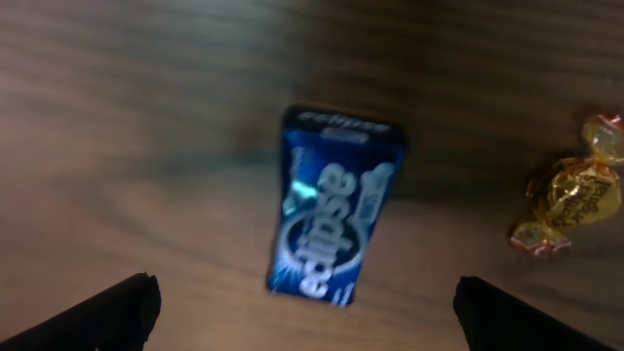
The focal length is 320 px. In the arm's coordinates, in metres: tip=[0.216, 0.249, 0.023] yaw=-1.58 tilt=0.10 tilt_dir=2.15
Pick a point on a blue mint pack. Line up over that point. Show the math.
Blue mint pack: pixel (343, 147)
Spot straight below the gripper: (316, 235)
Gap right in the picture: about 0.008 m
Gap up in the picture: about 0.035 m
Picture right, in the arm's axes = (cos(yaw), sin(yaw)) = (cos(-1.58), sin(-1.58)) = (-0.009, -1.000)
Picture up, in the arm's axes = (-sin(yaw), cos(yaw)) = (1.000, -0.009)
Move = gap right * picture right + gap up * picture up = 0.008 * (-0.009, -1.000) + 0.035 * (1.000, -0.009) = (0.035, -0.008) m
Goal = tip + move = (0.216, 0.249) + (0.035, -0.008) = (0.251, 0.241) m
Distance to move = sqrt(0.035^2 + (-0.008)^2) = 0.036 m
Lined up before moving (within 0.02 m)? 0.036 >= 0.02, so no
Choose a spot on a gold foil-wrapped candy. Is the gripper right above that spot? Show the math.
Gold foil-wrapped candy: pixel (572, 194)
Spot straight below the gripper: (316, 235)
Gap right in the picture: about 0.084 m
Gap up in the picture: about 0.022 m
Picture right, in the arm's axes = (cos(yaw), sin(yaw)) = (cos(-1.58), sin(-1.58)) = (-0.009, -1.000)
Picture up, in the arm's axes = (-sin(yaw), cos(yaw)) = (1.000, -0.009)
Move = gap right * picture right + gap up * picture up = 0.084 * (-0.009, -1.000) + 0.022 * (1.000, -0.009) = (0.021, -0.084) m
Goal = tip + move = (0.216, 0.249) + (0.021, -0.084) = (0.237, 0.165) m
Distance to move = sqrt(0.021^2 + (-0.084)^2) = 0.087 m
Lined up (within 0.02 m)? 0.087 >= 0.02, so no
